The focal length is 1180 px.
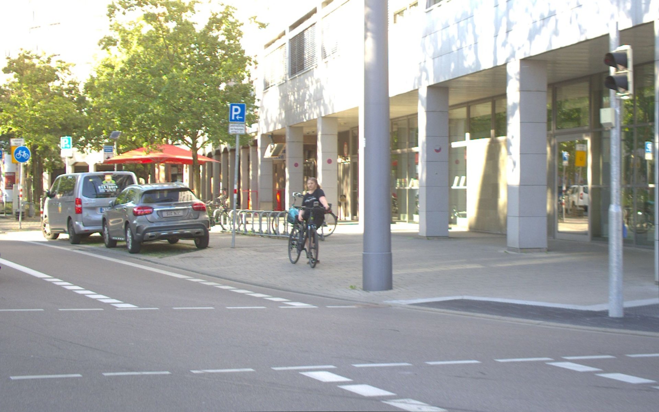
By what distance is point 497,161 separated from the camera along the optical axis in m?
31.5

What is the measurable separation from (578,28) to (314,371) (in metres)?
13.4

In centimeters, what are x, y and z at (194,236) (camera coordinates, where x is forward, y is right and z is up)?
(2590, -293, -76)

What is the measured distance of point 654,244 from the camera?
66.9 ft

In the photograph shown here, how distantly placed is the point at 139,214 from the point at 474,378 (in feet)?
61.6

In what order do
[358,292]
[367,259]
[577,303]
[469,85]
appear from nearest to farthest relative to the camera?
[577,303]
[358,292]
[367,259]
[469,85]

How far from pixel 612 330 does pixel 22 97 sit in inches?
1828

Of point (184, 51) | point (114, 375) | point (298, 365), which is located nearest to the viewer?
point (114, 375)

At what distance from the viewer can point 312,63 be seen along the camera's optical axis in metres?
42.9

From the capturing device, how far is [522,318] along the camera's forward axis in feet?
40.4

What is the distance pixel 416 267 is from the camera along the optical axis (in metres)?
17.9

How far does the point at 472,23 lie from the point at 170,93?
58.6ft

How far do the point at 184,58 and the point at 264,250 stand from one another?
20323 millimetres

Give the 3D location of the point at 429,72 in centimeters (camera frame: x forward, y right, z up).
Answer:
(2867, 250, 312)

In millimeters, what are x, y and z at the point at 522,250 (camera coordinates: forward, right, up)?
(20032, 3328, -824)

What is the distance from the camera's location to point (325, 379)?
25.9ft

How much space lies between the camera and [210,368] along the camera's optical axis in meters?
8.32

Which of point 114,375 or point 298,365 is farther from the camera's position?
point 298,365

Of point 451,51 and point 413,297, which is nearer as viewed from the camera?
point 413,297

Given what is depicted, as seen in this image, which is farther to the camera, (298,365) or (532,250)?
(532,250)

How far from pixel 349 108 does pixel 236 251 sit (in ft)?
73.2

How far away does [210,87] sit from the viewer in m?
43.9

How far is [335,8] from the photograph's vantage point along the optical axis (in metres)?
39.4
